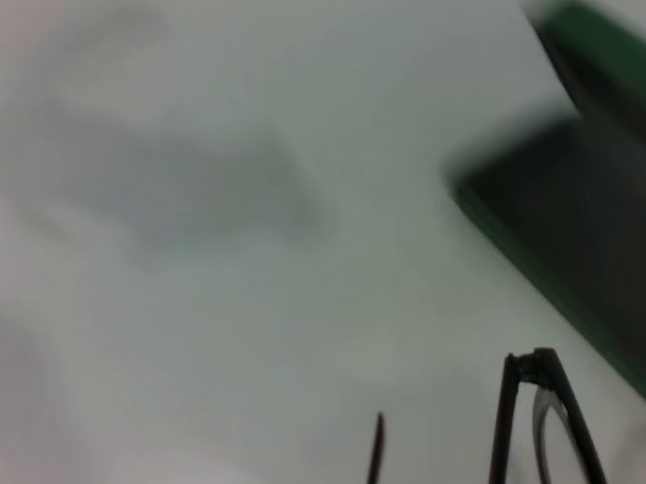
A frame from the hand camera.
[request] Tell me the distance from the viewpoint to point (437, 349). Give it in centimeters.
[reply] 33.6 centimeters
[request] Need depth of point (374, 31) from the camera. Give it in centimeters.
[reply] 43.3 centimeters
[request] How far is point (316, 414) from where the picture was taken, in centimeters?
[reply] 32.7 centimeters
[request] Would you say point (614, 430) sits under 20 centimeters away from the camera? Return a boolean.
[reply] false
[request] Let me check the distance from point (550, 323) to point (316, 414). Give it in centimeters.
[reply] 9.5 centimeters
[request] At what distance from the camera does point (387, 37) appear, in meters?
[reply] 0.429 meters
